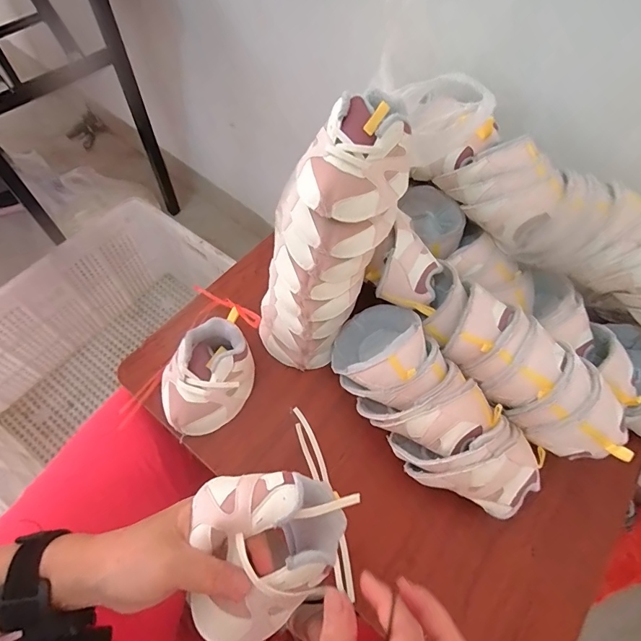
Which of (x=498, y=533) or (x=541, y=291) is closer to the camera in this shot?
(x=498, y=533)

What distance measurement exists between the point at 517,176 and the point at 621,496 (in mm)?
385

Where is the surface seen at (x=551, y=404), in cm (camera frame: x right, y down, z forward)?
(23.7, 8.6, 41.2)

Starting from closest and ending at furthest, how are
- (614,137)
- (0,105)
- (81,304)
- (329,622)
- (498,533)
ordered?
(329,622) → (498,533) → (614,137) → (0,105) → (81,304)

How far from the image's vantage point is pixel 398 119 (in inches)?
14.27

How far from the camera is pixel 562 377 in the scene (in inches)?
16.05

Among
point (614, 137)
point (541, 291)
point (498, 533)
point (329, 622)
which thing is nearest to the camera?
point (329, 622)

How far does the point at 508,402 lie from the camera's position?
444mm

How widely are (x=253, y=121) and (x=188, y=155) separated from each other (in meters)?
0.25

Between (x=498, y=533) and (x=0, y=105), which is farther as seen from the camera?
(x=0, y=105)

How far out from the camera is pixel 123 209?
950 mm

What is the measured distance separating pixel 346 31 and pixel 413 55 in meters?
0.86

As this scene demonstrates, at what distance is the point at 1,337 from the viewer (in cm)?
87.0

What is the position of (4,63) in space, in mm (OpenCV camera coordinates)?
(-640, -520, 817)

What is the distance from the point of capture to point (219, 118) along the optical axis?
128.8cm

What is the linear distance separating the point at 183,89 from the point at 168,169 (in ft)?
0.90

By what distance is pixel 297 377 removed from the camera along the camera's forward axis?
0.52 metres

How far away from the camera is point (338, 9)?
114.7 cm

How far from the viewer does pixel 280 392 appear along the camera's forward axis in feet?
1.68

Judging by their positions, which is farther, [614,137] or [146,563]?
[614,137]

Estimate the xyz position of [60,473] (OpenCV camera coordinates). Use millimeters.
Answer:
(-292, 173, 454)

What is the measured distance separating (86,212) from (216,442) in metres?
1.08

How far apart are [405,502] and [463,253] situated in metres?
0.32
